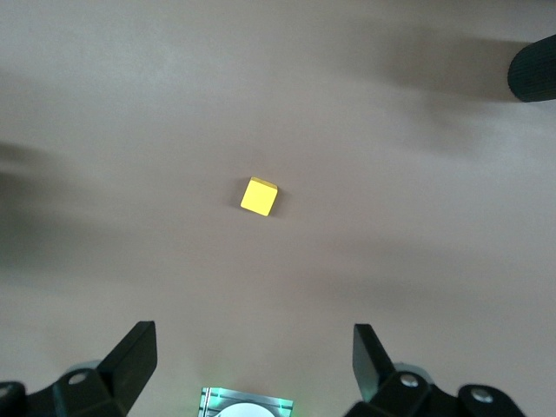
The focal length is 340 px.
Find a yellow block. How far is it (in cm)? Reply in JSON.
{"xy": [259, 197], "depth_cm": 56.8}
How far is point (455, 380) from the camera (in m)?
0.71
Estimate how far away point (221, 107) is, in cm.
58.4
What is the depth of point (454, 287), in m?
0.66
